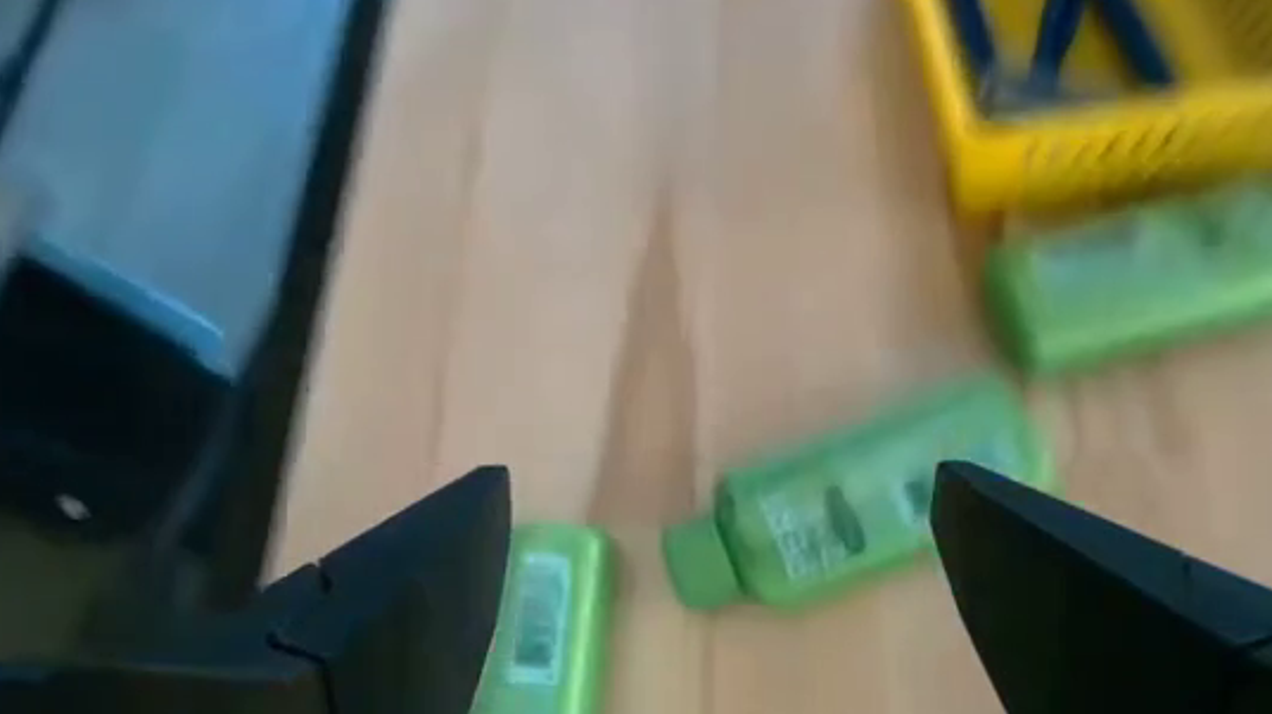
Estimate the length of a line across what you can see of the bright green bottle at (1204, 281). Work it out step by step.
Physical size ≈ 3.6 cm
Edge pixels: (1182, 198), (1218, 331)
Apparent size = sqrt((1218 - 1182)^2 + (331 - 198)^2) = 138 px
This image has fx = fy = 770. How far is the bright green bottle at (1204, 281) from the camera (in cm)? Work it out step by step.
Distance from the camera = focal length * physical size / apparent size = 770 * 3.6 / 138 = 20.1 cm
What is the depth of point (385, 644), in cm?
6.6
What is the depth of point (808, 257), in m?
0.24
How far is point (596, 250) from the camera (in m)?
0.26
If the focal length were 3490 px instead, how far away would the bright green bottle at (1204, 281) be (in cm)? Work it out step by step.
Distance from the camera = focal length * physical size / apparent size = 3490 * 3.6 / 138 = 91.0 cm
